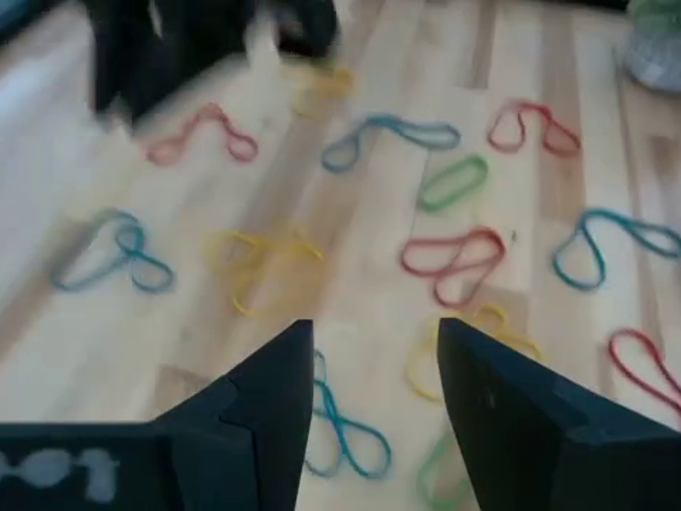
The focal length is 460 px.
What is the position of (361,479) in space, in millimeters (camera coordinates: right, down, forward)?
(11, 121, 246)

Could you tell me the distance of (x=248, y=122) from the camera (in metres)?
0.416

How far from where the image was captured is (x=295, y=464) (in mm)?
82

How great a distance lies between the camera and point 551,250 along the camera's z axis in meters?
0.342

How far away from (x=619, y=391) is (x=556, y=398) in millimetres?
262

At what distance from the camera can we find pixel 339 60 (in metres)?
0.480

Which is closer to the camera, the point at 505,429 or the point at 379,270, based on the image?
the point at 505,429

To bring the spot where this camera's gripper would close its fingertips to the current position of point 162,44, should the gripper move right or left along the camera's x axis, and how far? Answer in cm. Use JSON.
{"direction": "left", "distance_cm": 10.2}

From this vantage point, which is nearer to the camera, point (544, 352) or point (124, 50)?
point (124, 50)

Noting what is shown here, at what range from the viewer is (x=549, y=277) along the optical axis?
0.328 m

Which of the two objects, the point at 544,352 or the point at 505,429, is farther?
the point at 544,352

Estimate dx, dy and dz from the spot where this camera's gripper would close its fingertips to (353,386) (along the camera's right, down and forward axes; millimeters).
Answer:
(-2, 59, 167)

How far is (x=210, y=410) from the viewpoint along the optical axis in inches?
2.51

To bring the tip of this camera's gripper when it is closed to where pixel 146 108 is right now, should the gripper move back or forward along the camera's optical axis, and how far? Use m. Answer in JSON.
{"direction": "forward", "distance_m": 0.136}

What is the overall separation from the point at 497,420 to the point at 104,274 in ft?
1.008

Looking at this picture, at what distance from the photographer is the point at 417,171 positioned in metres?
0.387

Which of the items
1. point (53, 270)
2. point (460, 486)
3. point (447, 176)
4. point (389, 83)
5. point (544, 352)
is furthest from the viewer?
point (389, 83)

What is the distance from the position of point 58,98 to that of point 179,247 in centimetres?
22.5

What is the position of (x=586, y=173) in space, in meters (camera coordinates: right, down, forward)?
(0.210, -0.070, 0.392)

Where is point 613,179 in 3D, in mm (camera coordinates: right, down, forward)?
(232, -64, 389)

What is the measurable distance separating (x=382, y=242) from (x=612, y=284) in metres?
0.166

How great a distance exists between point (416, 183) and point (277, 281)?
144 millimetres

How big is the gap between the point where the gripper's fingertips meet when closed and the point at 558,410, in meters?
0.050

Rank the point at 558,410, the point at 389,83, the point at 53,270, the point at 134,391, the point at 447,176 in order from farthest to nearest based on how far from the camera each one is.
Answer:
the point at 389,83, the point at 447,176, the point at 53,270, the point at 134,391, the point at 558,410

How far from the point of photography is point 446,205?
365 millimetres

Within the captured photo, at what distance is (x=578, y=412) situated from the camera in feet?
0.208

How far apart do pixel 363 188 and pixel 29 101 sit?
0.325m
